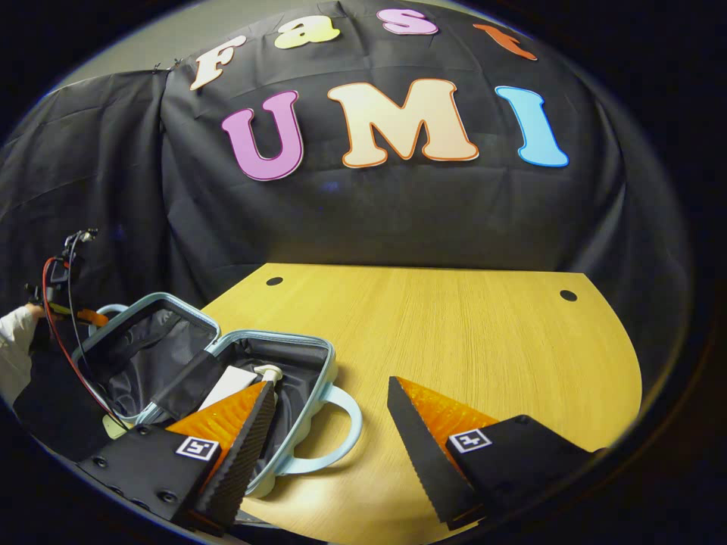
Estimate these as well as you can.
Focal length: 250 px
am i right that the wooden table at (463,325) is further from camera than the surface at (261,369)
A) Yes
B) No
A

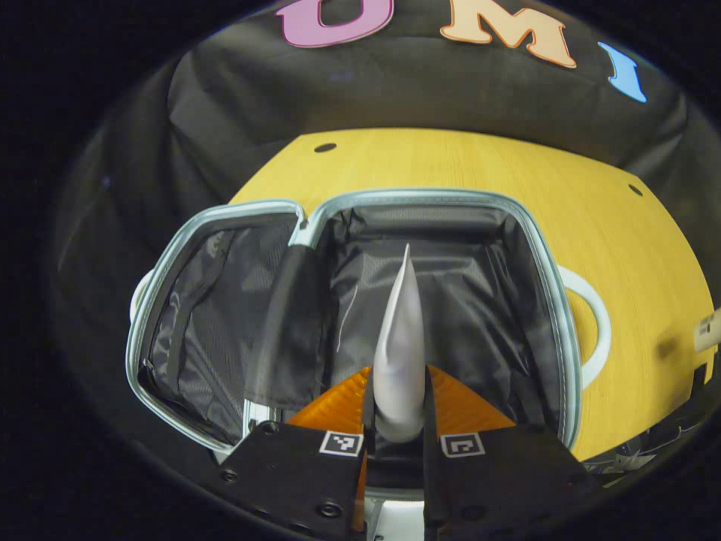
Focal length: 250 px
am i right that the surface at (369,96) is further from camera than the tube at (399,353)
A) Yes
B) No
A

